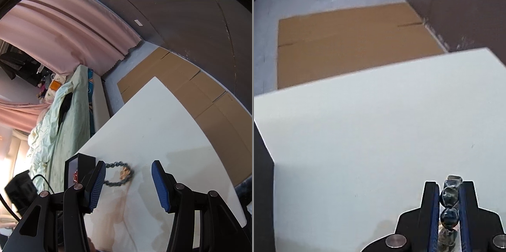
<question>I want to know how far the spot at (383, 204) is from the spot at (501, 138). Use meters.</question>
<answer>roughly 0.126 m</answer>
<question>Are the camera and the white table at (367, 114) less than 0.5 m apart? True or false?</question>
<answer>True</answer>
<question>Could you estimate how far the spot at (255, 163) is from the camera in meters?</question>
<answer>Its depth is about 0.166 m.</answer>
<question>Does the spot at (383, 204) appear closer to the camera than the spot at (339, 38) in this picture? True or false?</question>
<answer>True</answer>
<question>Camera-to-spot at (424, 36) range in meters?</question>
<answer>Estimated at 1.117 m.</answer>
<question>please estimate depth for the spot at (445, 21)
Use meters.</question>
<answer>About 1.014 m from the camera.</answer>
